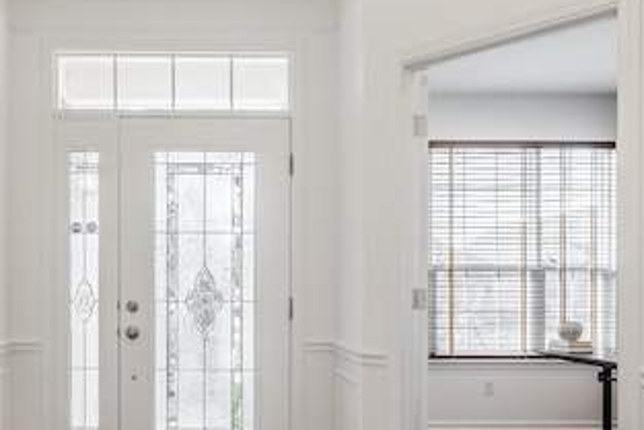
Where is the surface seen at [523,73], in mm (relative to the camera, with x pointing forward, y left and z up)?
(5804, -1468, 1030)

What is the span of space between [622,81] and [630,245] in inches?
22.3

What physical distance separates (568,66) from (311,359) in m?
3.12

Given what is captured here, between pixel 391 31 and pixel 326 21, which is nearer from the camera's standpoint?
pixel 391 31

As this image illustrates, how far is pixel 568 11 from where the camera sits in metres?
2.81

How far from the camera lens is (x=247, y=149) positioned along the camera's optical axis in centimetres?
403

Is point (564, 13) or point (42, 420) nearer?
point (564, 13)

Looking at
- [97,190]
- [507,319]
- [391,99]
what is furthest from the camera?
[507,319]

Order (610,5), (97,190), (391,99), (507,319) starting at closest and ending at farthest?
(610,5)
(391,99)
(97,190)
(507,319)

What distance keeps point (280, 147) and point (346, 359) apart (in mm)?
1215

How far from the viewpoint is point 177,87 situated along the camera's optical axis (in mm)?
4041

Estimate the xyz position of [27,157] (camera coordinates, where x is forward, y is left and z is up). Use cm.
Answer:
(383, 159, 31)

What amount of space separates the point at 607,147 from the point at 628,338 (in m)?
4.13

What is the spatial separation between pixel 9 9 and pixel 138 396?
219 centimetres

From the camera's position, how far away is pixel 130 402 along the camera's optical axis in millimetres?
3785

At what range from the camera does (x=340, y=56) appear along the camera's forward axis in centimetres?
402

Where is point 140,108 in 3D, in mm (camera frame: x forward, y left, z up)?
(3993, 1001, 583)

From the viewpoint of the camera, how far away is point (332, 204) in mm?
4019

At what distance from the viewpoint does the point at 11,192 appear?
3770mm

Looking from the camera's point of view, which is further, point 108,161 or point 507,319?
point 507,319

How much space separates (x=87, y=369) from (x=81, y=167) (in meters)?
1.11

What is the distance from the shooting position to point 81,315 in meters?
3.82

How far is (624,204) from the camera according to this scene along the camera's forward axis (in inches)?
104
